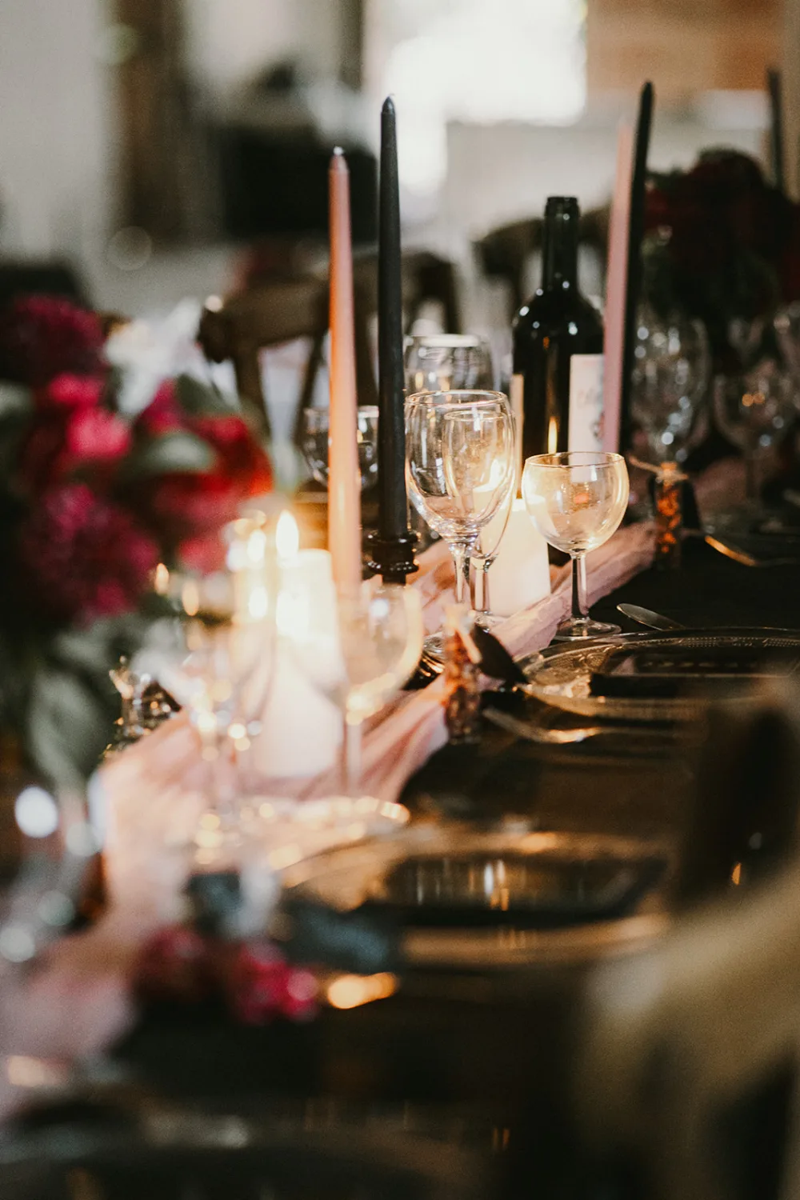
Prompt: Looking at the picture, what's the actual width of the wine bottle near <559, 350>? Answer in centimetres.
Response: 7.0 centimetres

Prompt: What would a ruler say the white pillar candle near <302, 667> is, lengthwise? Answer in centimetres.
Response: 13.7 centimetres

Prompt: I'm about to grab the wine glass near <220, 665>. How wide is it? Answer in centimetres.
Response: 6.9 centimetres

